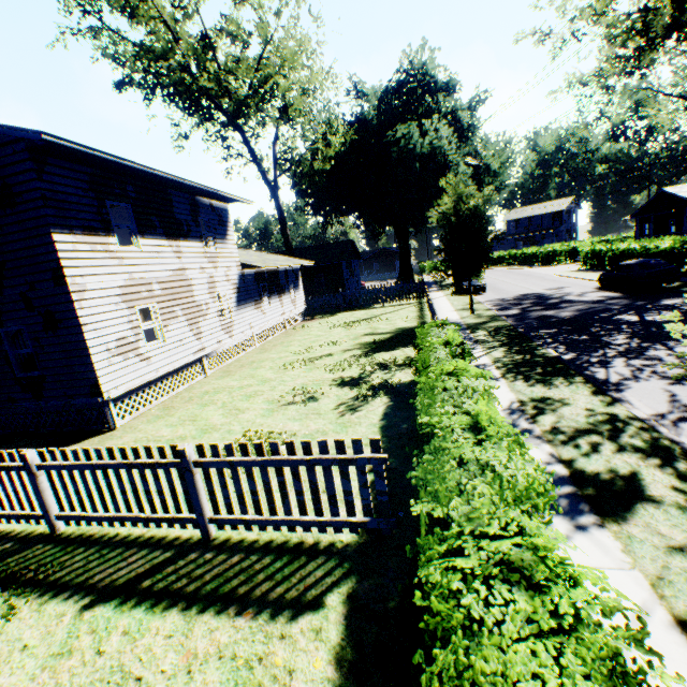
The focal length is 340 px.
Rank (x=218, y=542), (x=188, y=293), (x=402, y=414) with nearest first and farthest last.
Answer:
(x=218, y=542)
(x=402, y=414)
(x=188, y=293)

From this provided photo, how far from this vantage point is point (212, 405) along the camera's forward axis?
460 inches

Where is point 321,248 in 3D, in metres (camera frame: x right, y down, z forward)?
(-2.46, -10.63, 38.44)

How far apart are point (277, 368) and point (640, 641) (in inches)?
553

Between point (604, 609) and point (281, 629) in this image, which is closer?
point (604, 609)

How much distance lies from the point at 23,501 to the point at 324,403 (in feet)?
22.3

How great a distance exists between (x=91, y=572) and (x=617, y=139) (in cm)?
11017

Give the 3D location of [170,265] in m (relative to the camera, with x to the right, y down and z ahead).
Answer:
(-6.96, -3.13, 13.80)

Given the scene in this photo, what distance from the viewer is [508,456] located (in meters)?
3.68

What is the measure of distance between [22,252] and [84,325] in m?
2.61

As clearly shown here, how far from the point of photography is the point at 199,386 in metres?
14.1

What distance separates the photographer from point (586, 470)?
18.4 ft

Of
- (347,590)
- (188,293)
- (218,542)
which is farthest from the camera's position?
(188,293)

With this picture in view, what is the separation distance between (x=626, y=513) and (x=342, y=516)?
3970 mm

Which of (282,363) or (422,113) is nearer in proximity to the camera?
(282,363)

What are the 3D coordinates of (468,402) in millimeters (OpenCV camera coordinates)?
(1825, 854, 5012)

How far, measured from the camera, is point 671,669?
2.99 metres

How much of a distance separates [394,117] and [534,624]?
49614 millimetres

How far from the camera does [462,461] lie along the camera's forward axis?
12.4ft

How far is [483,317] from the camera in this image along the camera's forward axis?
61.4ft

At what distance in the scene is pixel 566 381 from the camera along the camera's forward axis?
905cm

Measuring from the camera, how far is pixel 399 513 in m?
5.33

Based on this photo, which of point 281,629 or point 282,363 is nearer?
point 281,629
